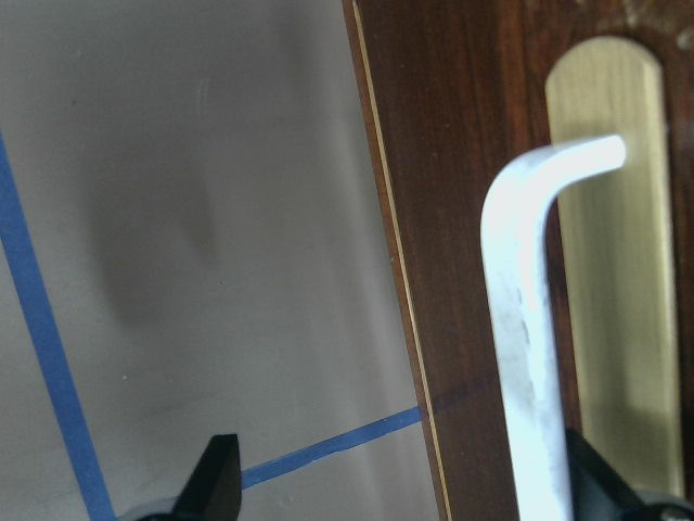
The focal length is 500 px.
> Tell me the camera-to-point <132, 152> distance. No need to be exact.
I'd say 214 millimeters.
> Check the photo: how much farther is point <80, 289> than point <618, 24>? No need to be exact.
The gap is 95 millimeters.
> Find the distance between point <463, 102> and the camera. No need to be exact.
The camera is 180 millimeters from point <463, 102>.
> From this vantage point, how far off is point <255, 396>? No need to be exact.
I'd say 250 millimeters.
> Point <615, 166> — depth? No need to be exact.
It's 122 millimeters away.
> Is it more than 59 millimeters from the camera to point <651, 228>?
Yes.
